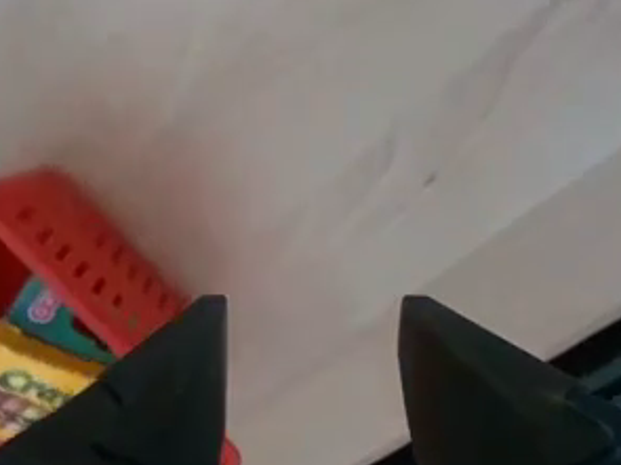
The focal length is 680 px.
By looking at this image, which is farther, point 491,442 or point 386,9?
point 386,9

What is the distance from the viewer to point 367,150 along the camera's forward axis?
0.21 meters

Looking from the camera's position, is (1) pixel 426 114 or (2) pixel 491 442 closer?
(2) pixel 491 442

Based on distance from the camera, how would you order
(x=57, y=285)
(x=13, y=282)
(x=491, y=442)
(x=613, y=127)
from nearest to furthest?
1. (x=491, y=442)
2. (x=57, y=285)
3. (x=613, y=127)
4. (x=13, y=282)

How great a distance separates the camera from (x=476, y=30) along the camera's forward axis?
19.2 cm

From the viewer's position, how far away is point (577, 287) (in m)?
0.22

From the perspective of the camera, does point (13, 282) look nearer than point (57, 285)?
No

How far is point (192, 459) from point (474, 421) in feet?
0.11

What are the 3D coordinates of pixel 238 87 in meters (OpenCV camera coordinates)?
(-0.022, -0.044, 0.204)

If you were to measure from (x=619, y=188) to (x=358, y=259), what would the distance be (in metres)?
0.08

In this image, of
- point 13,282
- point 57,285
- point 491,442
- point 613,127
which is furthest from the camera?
point 13,282

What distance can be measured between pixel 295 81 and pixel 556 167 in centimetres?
8.1

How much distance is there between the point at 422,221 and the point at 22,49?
137mm

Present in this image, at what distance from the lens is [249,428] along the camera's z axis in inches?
10.23

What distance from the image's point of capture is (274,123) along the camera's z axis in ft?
0.68

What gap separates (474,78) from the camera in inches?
7.79

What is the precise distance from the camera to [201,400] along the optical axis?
0.08 metres

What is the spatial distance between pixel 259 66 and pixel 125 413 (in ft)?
0.49

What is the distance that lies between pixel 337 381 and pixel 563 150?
0.357 ft

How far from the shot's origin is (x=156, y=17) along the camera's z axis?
197 mm

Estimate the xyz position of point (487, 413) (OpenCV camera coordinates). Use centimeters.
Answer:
(1.9, 2.0, 7.7)

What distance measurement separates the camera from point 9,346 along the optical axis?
7.60 inches

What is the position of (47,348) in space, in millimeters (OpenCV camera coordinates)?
(-81, 36, 204)
